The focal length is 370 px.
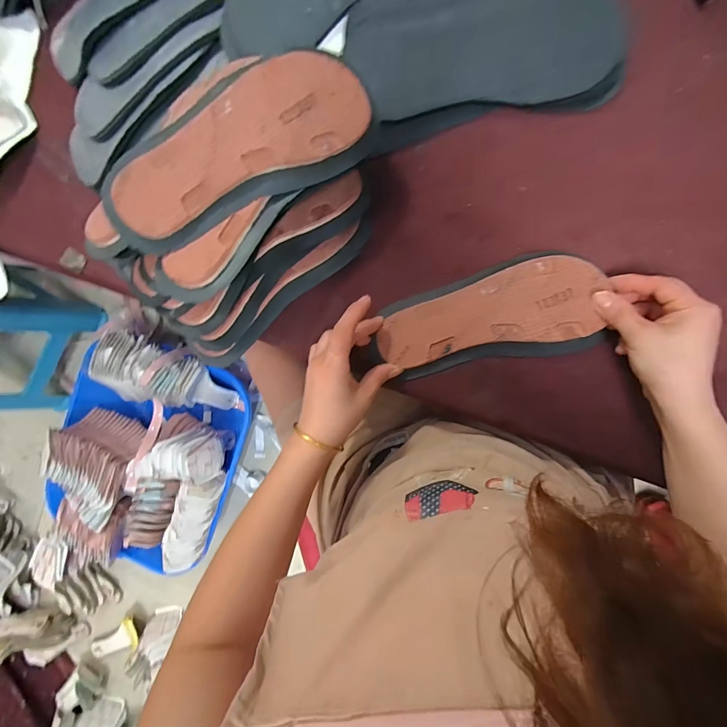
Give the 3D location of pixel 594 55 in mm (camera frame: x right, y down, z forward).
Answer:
(219, -292, 348)

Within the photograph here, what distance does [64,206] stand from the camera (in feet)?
1.462

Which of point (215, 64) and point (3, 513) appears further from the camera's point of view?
point (3, 513)

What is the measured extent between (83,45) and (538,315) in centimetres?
55.6

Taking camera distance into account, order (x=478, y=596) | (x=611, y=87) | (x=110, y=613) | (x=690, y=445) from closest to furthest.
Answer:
(x=478, y=596) → (x=690, y=445) → (x=611, y=87) → (x=110, y=613)

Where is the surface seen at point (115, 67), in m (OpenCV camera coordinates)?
(-0.260, -0.310, 0.385)

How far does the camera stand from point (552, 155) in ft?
1.230

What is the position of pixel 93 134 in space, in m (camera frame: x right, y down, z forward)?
(-0.290, -0.246, 0.395)

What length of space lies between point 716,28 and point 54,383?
1599 mm

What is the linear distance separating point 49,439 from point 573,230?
44.84 inches

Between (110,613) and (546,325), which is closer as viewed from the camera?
(546,325)

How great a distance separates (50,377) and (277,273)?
115.2cm

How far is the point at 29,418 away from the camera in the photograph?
1253 mm

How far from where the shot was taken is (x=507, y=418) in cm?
39.0

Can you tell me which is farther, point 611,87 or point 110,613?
point 110,613

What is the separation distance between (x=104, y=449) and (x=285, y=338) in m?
0.830

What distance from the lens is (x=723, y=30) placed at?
0.346 metres

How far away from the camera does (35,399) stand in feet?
3.601

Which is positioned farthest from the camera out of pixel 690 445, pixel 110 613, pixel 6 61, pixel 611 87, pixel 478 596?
pixel 110 613

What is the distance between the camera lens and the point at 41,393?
110.6 centimetres

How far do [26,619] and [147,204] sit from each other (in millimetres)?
1595

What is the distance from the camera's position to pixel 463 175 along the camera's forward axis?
14.89 inches

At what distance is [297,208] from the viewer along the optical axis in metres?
0.364
